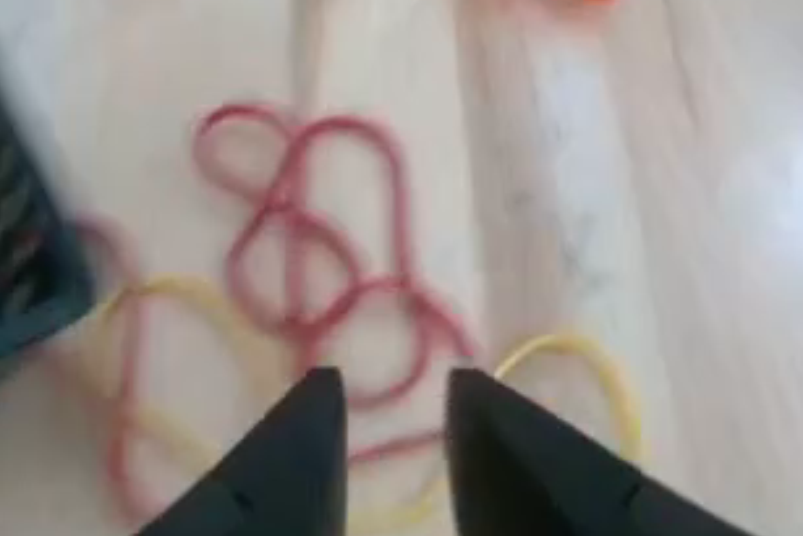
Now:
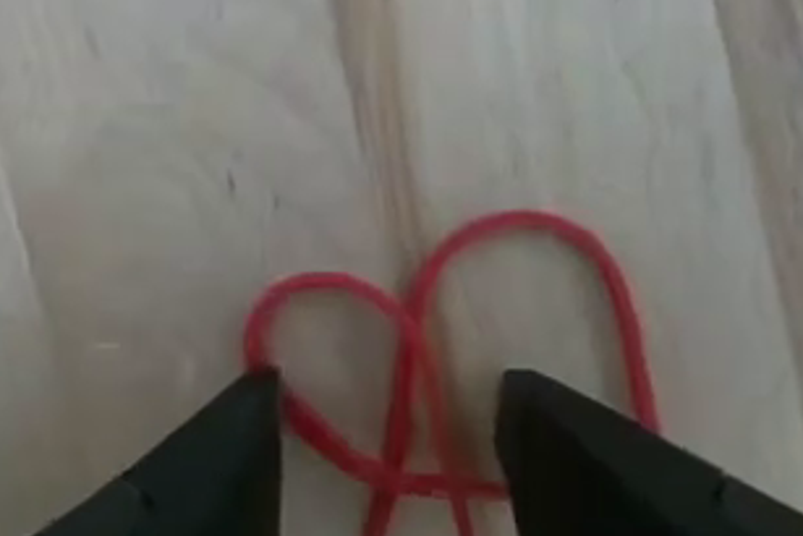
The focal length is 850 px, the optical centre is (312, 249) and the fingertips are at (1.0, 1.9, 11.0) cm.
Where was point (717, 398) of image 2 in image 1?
[438, 236]
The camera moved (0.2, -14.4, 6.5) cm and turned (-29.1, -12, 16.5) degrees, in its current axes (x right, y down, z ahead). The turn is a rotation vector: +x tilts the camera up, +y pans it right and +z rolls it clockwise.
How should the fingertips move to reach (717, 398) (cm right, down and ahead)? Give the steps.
Match in image 1: (438, 236)
Lens distortion: small
Without the rotation = (438, 236) rotated by (29.1, 12, -16.5) degrees = (585, -330)
Parallax in y = -330 - 398 = -728 px
Pixels from centre = -330 - 249 = -579 px
Depth = (focal length * move down - pixels from centre * move ahead) / parallax = (850 * (-14.4) - (-579) * 6.5) / (-728) = (-12240 - (-3763.5)) / (-728) = -8476.5 / (-728) = 11.6 cm
Right of the camera = (x - centre x) * depth / focal length = (717 - 312) * 11.6 / 850 = 5.5 cm
Down from the camera = (y - centre y) * depth / focal length = (398 - 249) * 11.6 / 850 = 2.0 cm
Offset = (right, down, depth) - fingertips = (5.5, 2.0, 11.6) - (1.0, 1.9, 11.0) = (4.5, 0.1, 0.6) cm
Between the fingers? maybe
